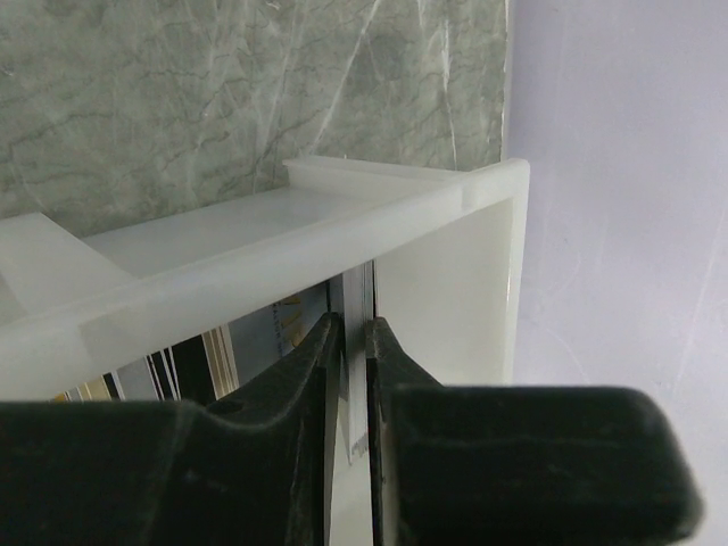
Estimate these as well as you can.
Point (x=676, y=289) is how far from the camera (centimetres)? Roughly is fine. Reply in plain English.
The distance from the camera to point (x=676, y=289) is 29 cm.

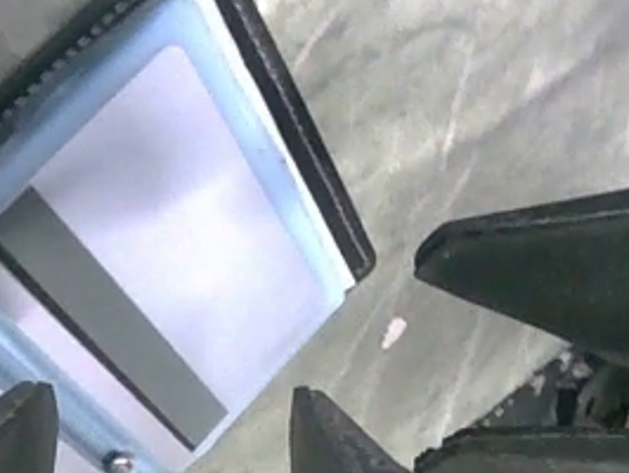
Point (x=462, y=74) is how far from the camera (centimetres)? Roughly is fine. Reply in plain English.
The distance from the camera to point (x=462, y=74) is 25 cm.

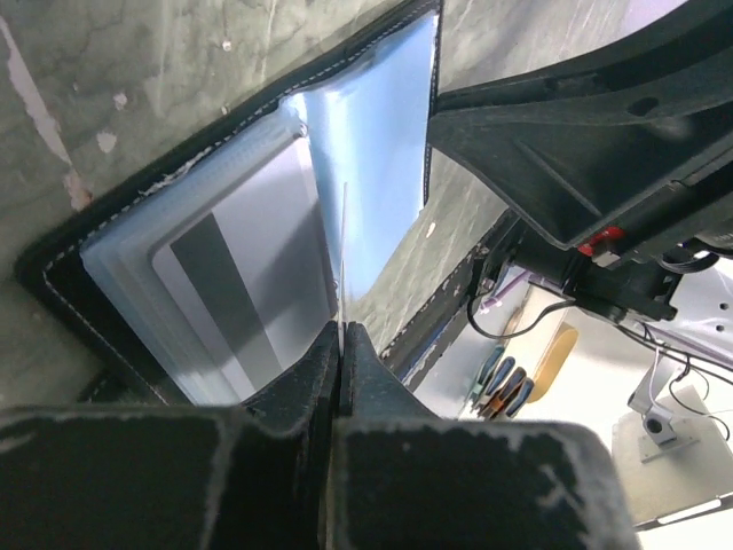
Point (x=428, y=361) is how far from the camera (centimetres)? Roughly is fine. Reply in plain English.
The distance from the camera to point (x=428, y=361) is 39 cm.

